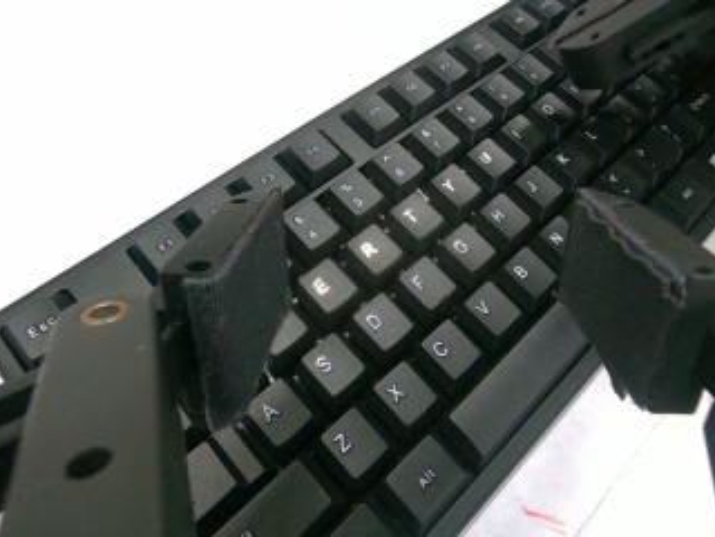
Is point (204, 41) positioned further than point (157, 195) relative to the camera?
Yes

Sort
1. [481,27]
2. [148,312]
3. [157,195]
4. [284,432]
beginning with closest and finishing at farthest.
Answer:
1. [148,312]
2. [284,432]
3. [157,195]
4. [481,27]

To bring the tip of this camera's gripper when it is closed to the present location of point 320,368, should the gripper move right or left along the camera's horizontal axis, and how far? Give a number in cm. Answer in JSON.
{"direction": "left", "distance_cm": 2.3}

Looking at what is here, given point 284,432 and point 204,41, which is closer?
point 284,432

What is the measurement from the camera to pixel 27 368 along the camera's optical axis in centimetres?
13.4

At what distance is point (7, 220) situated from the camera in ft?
0.560

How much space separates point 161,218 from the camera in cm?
15.3

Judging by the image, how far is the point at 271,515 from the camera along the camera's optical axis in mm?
119

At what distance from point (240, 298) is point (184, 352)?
0.51 inches

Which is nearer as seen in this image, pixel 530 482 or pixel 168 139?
pixel 530 482

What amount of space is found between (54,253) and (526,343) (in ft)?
0.506

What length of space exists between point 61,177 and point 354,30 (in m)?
0.139

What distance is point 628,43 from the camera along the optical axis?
15.2 cm

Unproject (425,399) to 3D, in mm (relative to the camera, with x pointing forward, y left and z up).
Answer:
(133, -19, -36)

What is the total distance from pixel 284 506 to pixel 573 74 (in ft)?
0.532

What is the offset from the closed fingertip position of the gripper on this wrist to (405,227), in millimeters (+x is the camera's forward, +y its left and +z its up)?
(47, -3, 9)

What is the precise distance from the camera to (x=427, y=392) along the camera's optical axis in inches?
5.26

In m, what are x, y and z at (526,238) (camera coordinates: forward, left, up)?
(0.160, -0.057, 0.010)

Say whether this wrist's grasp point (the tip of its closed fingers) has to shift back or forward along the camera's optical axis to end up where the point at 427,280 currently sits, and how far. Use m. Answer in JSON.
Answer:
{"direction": "forward", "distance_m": 0.040}

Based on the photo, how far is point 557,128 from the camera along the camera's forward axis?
0.582ft

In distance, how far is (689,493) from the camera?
0.142 meters

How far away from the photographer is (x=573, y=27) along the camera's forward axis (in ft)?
0.529

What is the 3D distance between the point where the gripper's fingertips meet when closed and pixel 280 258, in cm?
3.0

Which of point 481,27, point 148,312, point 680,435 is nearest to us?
point 148,312

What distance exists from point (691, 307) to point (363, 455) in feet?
0.293

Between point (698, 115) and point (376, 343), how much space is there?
0.165 meters

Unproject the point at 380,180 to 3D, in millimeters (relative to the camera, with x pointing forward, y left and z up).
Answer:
(165, -8, 30)
